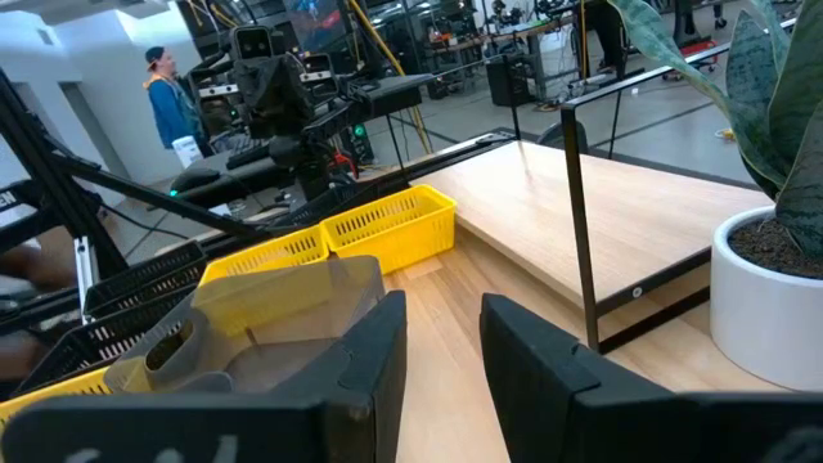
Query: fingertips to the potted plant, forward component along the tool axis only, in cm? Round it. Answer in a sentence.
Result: That'd be 12 cm.
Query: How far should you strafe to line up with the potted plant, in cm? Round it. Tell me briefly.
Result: 19 cm right or so.
